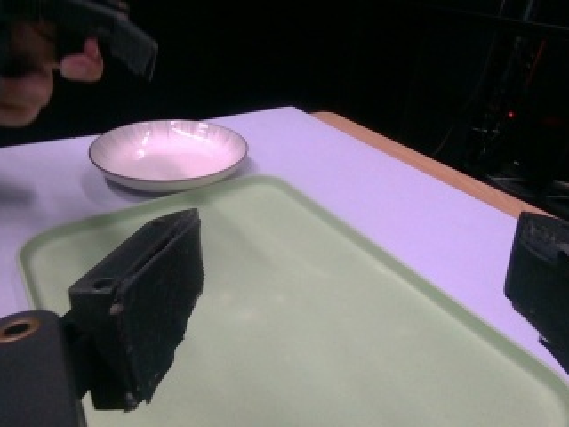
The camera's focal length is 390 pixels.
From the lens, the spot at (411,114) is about 1614 mm away.
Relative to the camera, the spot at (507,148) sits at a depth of 2033 mm.
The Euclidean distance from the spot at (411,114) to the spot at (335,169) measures 1241 mm.
